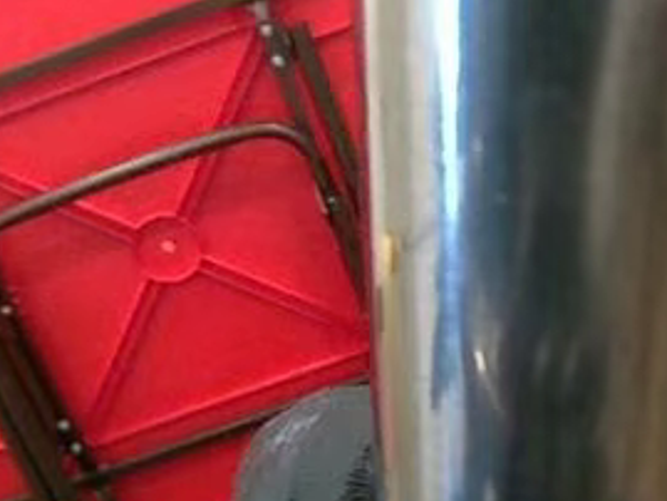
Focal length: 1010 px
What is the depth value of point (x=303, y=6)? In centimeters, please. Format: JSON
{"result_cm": 96.5}
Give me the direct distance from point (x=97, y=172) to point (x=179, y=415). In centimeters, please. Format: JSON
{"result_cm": 28.2}
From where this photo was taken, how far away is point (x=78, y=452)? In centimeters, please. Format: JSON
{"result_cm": 106.4}
